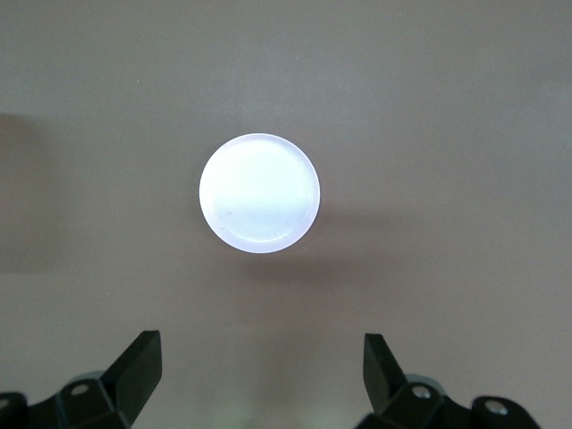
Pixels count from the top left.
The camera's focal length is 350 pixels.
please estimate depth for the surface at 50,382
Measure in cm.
About 61.6 centimetres.
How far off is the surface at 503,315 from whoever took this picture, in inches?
About 22.9 inches.
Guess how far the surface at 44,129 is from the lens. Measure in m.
About 0.531 metres.
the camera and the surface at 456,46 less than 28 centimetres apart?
No.
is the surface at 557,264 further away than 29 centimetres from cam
Yes.
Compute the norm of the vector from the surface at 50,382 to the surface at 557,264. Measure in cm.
About 90.0 centimetres.
